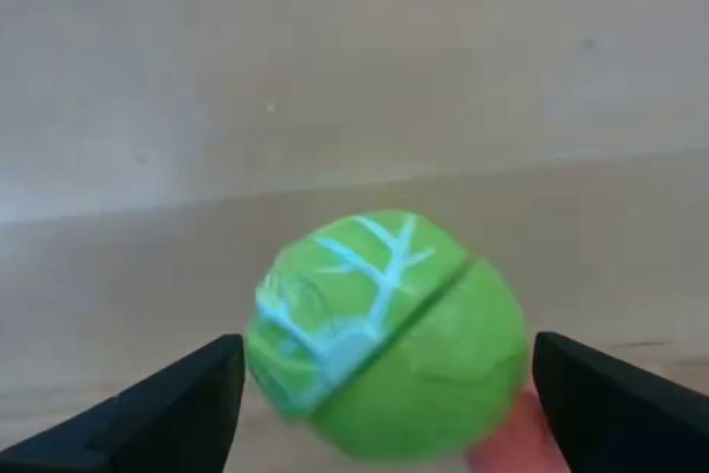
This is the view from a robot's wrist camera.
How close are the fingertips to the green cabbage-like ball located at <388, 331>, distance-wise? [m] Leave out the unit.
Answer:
0.023
